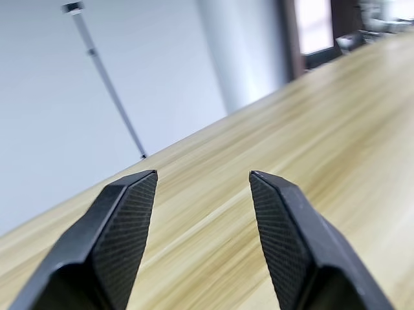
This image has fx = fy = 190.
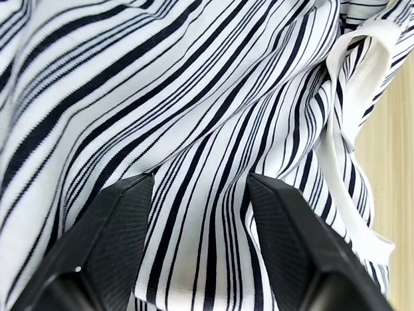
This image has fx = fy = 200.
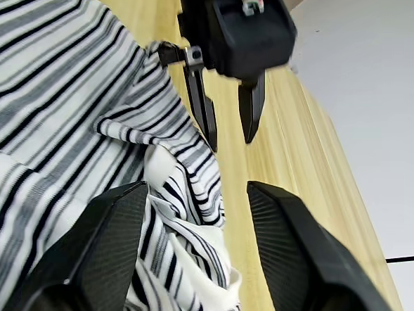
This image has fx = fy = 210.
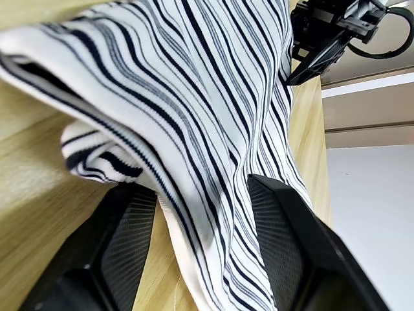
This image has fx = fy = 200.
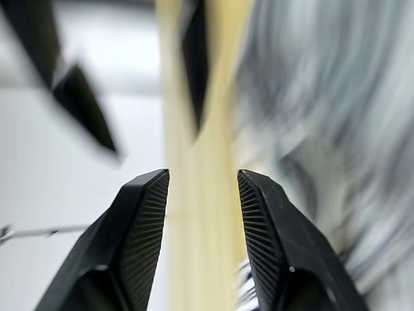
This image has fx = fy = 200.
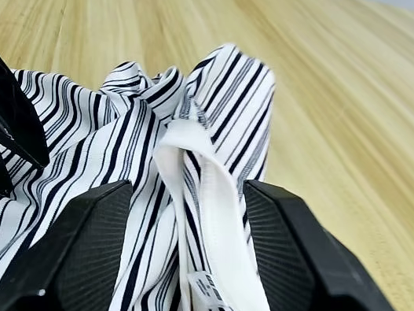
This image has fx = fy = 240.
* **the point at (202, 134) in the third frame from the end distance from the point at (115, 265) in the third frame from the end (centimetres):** 6
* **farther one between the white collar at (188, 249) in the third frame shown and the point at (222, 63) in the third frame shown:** white collar at (188, 249) in the third frame shown
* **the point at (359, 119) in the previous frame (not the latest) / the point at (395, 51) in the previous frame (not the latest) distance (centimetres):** 3
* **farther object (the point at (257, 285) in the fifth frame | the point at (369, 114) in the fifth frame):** point at (369, 114) in the fifth frame
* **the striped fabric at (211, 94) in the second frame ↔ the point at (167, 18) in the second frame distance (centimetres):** 5
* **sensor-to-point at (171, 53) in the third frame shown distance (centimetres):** 19
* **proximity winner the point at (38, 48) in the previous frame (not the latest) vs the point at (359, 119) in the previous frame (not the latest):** point at (38, 48) in the previous frame (not the latest)
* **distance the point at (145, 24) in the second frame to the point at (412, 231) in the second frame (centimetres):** 29
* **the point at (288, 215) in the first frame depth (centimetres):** 6
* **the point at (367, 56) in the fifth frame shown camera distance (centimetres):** 11
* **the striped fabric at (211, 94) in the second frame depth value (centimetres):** 12
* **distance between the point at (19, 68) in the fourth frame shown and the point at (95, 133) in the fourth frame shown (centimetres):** 3
